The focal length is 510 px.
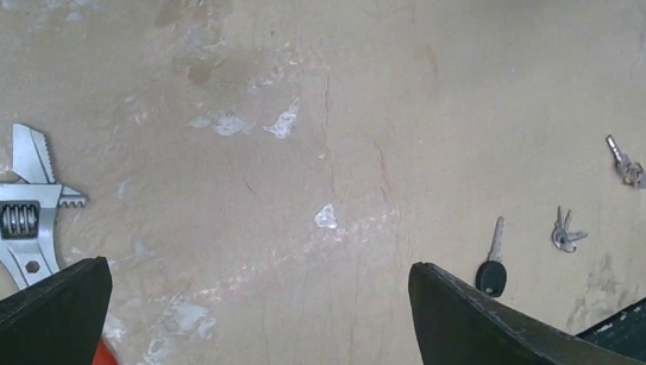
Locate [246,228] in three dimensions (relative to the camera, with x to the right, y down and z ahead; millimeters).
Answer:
(-50, 30, 326)

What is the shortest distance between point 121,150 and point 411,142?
7.81 inches

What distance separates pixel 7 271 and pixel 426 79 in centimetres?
29.6

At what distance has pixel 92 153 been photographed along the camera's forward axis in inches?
11.12

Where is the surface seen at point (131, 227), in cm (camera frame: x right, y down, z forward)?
(-11.4, 2.7, 29.5)

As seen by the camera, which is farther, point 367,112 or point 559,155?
point 559,155

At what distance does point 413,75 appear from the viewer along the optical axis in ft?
1.21

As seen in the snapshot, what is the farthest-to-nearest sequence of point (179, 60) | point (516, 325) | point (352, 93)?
point (352, 93) → point (179, 60) → point (516, 325)

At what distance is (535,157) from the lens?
425mm

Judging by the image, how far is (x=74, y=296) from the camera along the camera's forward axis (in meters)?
0.12

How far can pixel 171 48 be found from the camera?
0.30m

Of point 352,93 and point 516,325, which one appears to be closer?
point 516,325

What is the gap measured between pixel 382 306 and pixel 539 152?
0.597ft

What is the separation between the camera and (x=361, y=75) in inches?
13.86

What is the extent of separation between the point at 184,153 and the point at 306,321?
5.53 inches

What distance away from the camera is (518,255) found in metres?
0.42

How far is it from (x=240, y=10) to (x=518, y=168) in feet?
0.82

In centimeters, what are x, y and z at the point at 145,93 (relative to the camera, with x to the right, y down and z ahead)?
(-10.4, -5.2, 29.3)

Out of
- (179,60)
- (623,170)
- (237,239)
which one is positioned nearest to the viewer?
(179,60)

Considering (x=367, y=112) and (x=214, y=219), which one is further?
(x=367, y=112)

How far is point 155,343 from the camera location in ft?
1.00

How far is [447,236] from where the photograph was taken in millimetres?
394

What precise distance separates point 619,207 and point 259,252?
0.34 meters
